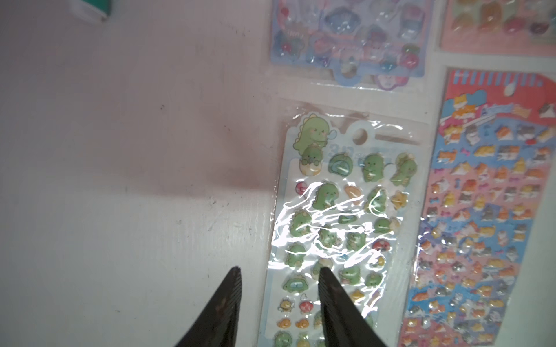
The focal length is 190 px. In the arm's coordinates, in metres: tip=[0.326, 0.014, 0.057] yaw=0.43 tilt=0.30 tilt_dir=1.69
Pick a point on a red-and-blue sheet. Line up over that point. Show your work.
Red-and-blue sheet: at (481, 210)
Going straight down, the gripper lands at: (272, 233)
Error right in the picture: about 0.160 m
Error up in the picture: about 0.011 m
Picture right, in the arm's axes = (cos(yaw), sin(yaw)) = (cos(0.43), sin(0.43)) = (0.909, 0.417)
Picture up, in the arm's axes = (-sin(yaw), cos(yaw)) = (-0.417, 0.909)
Move = error right * picture right + error up * picture up = 0.160 * (0.909, 0.417) + 0.011 * (-0.417, 0.909) = (0.141, 0.077) m
New position = tip + move = (0.326, 0.014) + (0.141, 0.077) = (0.467, 0.091) m
Distance to move = sqrt(0.141^2 + 0.077^2) = 0.161 m
Lined up already (within 0.02 m)? 0.161 >= 0.02, so no
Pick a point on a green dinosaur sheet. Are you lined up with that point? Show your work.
Green dinosaur sheet: at (346, 210)
Going straight down, the gripper lands at: (272, 233)
Error right in the picture: about 0.053 m
Error up in the picture: about 0.015 m
Picture right, in the arm's axes = (cos(yaw), sin(yaw)) = (cos(0.43), sin(0.43)) = (0.909, 0.417)
Picture up, in the arm's axes = (-sin(yaw), cos(yaw)) = (-0.417, 0.909)
Move = error right * picture right + error up * picture up = 0.053 * (0.909, 0.417) + 0.015 * (-0.417, 0.909) = (0.042, 0.036) m
New position = tip + move = (0.326, 0.014) + (0.042, 0.036) = (0.368, 0.050) m
Distance to move = sqrt(0.042^2 + 0.036^2) = 0.055 m
Lined up (within 0.02 m)? 0.055 >= 0.02, so no
